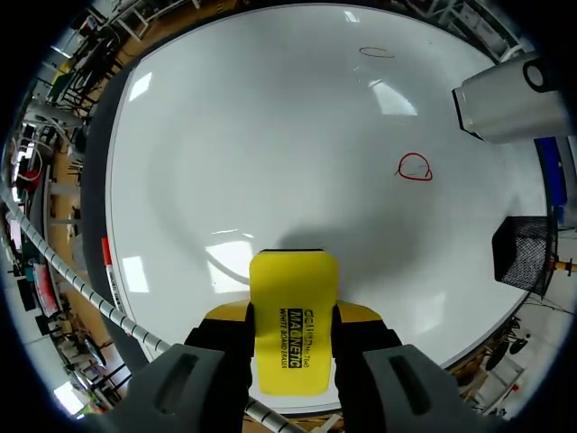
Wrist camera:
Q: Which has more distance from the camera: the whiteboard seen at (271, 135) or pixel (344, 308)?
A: It's the whiteboard seen at (271, 135).
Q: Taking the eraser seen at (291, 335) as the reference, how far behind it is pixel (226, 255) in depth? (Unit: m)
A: My estimate is 0.061 m.
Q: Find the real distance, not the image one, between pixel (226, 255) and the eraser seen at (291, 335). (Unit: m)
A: It's about 0.089 m.
